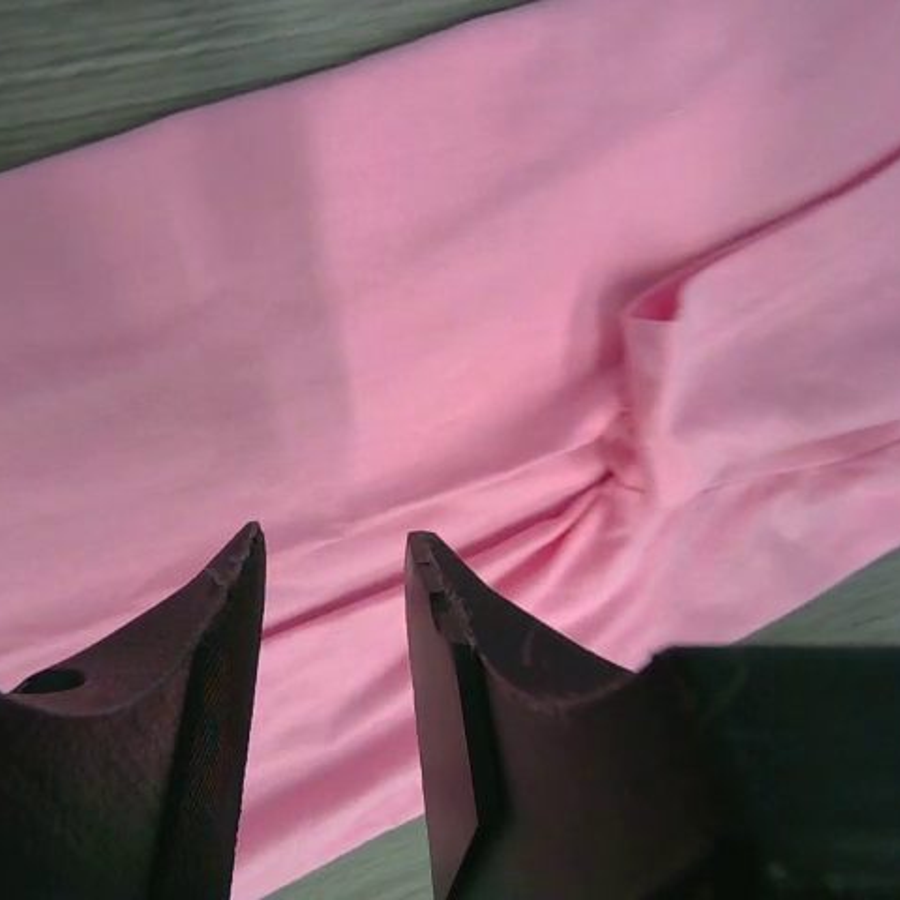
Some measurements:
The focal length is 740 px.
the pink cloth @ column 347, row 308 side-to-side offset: Right: 0.2 centimetres
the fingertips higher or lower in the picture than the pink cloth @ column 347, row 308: Lower
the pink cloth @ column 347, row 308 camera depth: 18.3 centimetres
